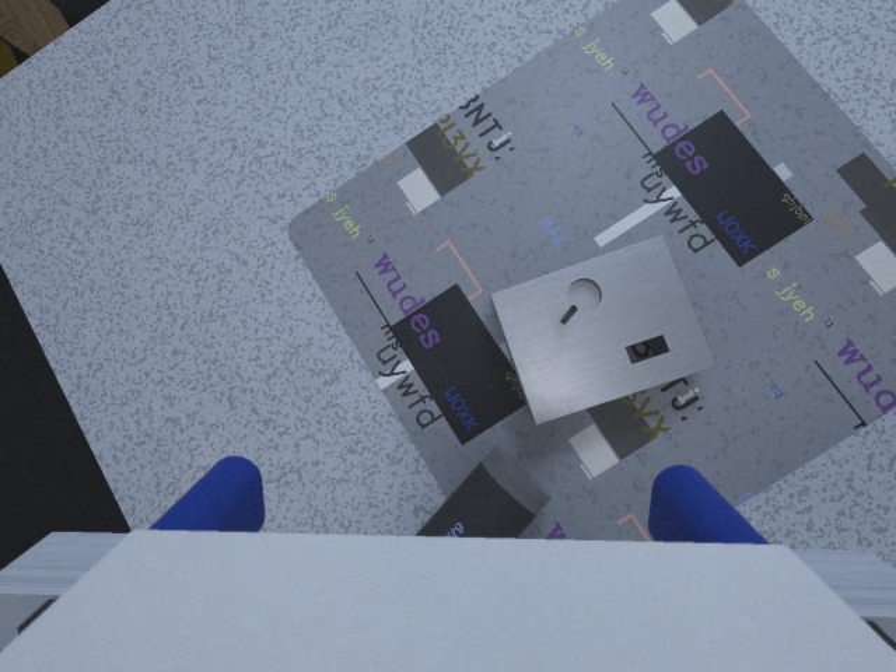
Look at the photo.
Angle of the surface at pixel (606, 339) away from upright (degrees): 90 deg
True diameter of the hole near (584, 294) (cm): 2.4 cm
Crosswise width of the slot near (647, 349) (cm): 1.3 cm
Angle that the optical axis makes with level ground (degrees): 80 deg
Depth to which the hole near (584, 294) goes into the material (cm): 0.7 cm
